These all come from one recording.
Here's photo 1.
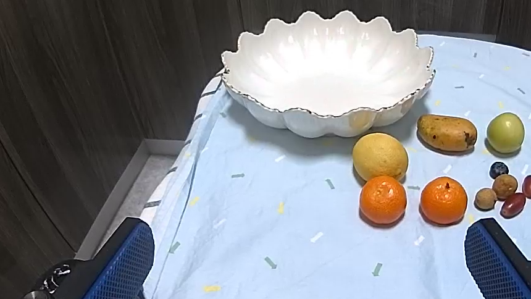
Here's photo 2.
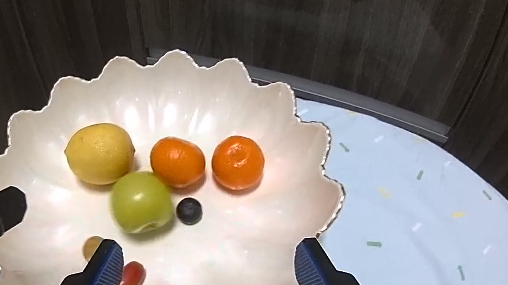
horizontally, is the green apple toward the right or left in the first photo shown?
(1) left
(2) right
2
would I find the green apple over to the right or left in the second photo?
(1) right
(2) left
2
